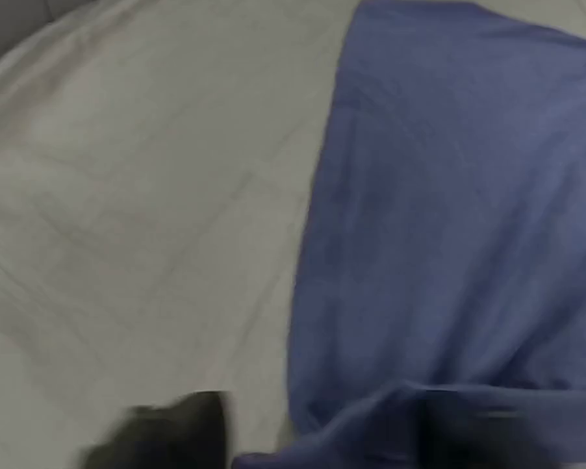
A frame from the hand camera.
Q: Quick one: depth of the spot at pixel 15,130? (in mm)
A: 278 mm
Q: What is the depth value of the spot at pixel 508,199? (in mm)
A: 189 mm
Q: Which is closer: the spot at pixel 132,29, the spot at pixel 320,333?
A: The spot at pixel 320,333
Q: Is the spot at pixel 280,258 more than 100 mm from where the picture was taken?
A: Yes
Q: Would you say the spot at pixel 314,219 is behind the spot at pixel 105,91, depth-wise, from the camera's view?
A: No
